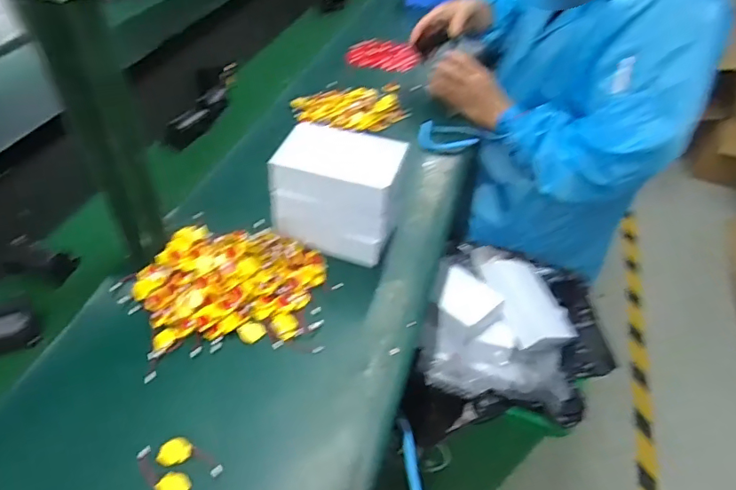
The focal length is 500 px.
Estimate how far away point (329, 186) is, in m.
0.56
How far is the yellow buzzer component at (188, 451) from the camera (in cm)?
44.1
